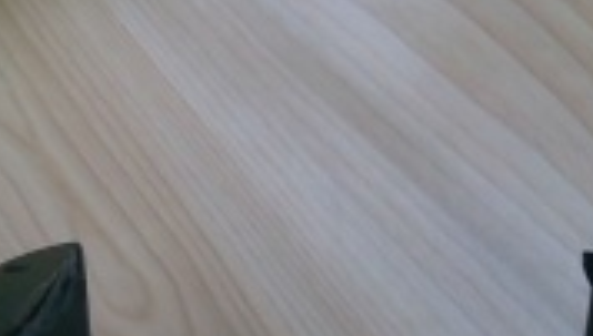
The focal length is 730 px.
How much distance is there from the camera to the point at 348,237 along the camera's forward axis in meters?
0.175

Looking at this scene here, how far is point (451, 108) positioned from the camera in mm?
191

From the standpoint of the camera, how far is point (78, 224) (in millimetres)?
173

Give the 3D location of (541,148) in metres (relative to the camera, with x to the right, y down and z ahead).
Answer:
(0.062, -0.005, 0.187)

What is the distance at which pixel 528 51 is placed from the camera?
0.656ft

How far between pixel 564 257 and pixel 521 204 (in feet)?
0.054

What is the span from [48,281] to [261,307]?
0.089 metres

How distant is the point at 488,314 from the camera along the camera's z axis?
16.8cm

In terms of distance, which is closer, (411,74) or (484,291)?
(484,291)

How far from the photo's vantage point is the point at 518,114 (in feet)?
0.627

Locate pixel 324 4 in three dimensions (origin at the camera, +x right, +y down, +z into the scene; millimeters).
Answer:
(8, -44, 204)

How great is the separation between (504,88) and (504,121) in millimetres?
10

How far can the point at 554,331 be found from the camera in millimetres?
167

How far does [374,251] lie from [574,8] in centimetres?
9.3

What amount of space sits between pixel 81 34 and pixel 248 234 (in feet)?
0.239

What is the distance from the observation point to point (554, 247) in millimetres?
175

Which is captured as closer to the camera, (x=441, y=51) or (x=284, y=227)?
(x=284, y=227)

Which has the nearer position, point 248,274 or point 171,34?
point 248,274

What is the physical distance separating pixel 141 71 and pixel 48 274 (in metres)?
0.116

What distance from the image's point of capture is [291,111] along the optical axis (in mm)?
189

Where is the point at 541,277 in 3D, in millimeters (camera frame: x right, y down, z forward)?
(58, 26, 172)
